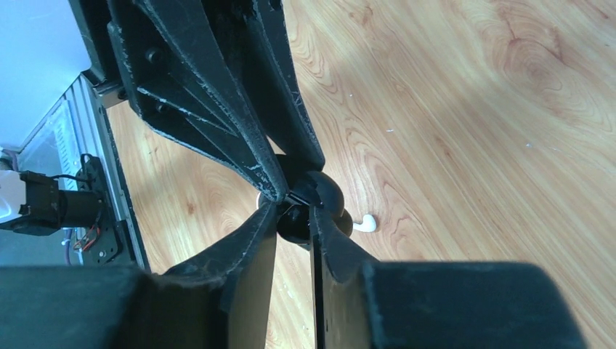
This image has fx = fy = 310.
- pixel (585, 278) z distance from camera: 24.8 cm
- point-to-point distance pixel (572, 51)–pixel (351, 125): 20.7 cm
- which nearer pixel (588, 222) vs pixel (351, 125): Pixel (588, 222)
- camera range to pixel (526, 114): 28.1 cm
